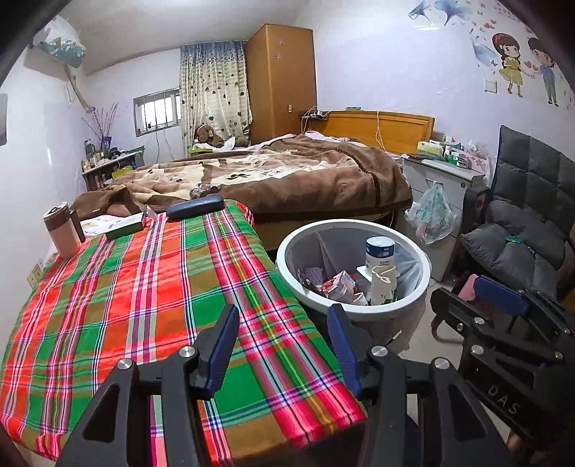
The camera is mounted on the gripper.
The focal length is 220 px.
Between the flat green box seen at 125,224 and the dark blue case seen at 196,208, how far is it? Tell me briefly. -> That's roughly 18.7 cm.
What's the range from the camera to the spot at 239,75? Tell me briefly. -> The spot at 239,75 sits about 206.1 cm away.
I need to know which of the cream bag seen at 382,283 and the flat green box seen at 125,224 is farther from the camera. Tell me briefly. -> The flat green box.
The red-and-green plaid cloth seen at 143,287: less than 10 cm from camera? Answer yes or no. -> No.
